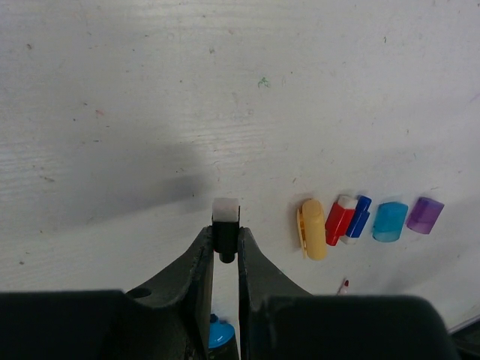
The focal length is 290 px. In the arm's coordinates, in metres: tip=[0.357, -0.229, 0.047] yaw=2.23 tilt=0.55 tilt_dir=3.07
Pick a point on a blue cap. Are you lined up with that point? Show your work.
Blue cap: pixel (392, 213)
Where the gripper would land: (208, 199)
Gap right in the image ≈ 0.153 m
Gap up in the image ≈ -0.040 m
Image right, in the arm's axes = (cos(yaw), sin(yaw)) = (cos(2.23), sin(2.23)) = (-0.612, 0.790)
Image up, in the arm's axes = (-sin(yaw), cos(yaw)) = (-0.790, -0.612)
Move = gap right × image right + gap up × image up = 0.153 × (-0.612, 0.790) + (-0.040) × (-0.790, -0.612) = (-0.062, 0.145) m
Target = tip + move = (0.357, -0.229) + (-0.062, 0.145) = (0.295, -0.084) m
Distance to move = √((-0.062)² + 0.145²) = 0.158 m
Lined up (within 0.02 m)? 0.158 ≥ 0.02, so no
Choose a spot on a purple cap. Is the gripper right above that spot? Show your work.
Purple cap: pixel (427, 209)
Where the gripper would land: (208, 199)
Gap right in the image ≈ 0.198 m
Gap up in the image ≈ -0.046 m
Image right, in the arm's axes = (cos(yaw), sin(yaw)) = (cos(2.23), sin(2.23)) = (-0.612, 0.790)
Image up, in the arm's axes = (-sin(yaw), cos(yaw)) = (-0.790, -0.612)
Move = gap right × image right + gap up × image up = 0.198 × (-0.612, 0.790) + (-0.046) × (-0.790, -0.612) = (-0.085, 0.185) m
Target = tip + move = (0.357, -0.229) + (-0.085, 0.185) = (0.272, -0.044) m
Distance to move = √((-0.085)² + 0.185²) = 0.204 m
Lined up (within 0.02 m)? 0.204 ≥ 0.02, so no
